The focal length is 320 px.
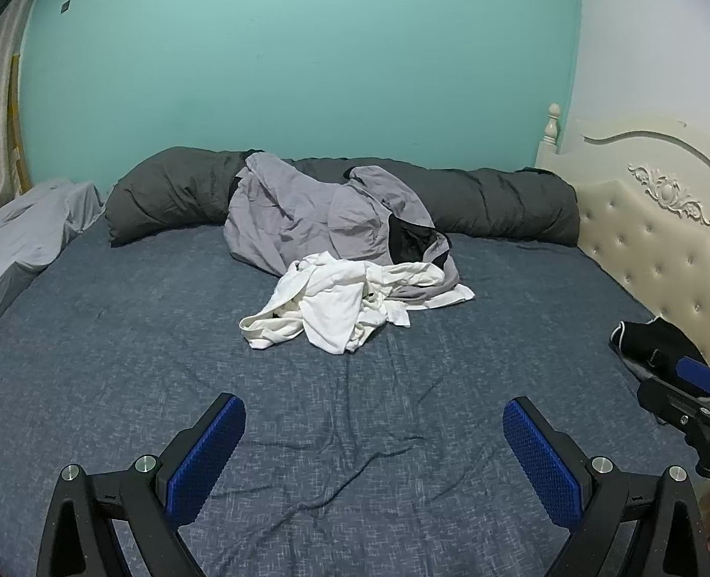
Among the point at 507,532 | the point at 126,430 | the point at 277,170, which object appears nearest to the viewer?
the point at 507,532

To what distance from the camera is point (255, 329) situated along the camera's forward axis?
0.549 metres

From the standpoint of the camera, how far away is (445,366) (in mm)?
559

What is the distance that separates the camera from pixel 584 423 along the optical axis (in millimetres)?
433

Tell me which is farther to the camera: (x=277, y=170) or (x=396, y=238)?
(x=277, y=170)

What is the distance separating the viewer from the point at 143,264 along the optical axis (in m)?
0.746

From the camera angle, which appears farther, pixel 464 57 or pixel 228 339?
pixel 464 57

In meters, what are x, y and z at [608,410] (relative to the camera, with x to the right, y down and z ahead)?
(0.502, 0.237, 0.445)

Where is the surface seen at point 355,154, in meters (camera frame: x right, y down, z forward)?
(-0.004, -0.540, 1.198)

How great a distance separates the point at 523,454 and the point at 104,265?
103.6cm

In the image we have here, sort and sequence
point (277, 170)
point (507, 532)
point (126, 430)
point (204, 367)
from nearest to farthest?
point (507, 532) → point (126, 430) → point (204, 367) → point (277, 170)

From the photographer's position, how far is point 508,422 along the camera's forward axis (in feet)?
0.316

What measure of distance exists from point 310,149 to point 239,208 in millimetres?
497

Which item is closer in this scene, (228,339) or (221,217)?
(228,339)

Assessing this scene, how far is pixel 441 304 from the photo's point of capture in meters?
0.708

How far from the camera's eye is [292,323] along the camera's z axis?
59.0 cm

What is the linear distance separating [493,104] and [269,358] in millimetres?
1292

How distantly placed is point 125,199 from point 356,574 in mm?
1081

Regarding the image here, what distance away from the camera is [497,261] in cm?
92.0

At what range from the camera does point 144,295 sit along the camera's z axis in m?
0.641

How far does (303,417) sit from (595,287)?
0.949 metres

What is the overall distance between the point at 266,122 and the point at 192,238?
1.845ft

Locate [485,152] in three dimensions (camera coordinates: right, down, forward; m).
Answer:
(0.567, -0.606, 1.221)
